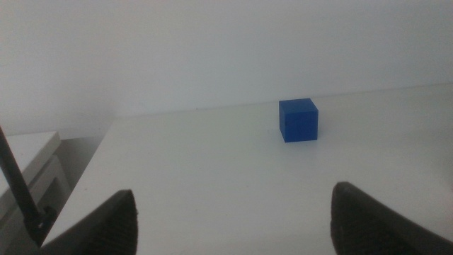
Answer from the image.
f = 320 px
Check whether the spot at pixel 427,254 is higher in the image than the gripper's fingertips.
No.

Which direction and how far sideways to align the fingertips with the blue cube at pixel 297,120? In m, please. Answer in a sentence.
The off-center distance of the blue cube at pixel 297,120 from the gripper centerline is 0.103 metres right.

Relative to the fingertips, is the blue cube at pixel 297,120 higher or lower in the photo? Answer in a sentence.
In the photo, the blue cube at pixel 297,120 appears higher than the fingertips.

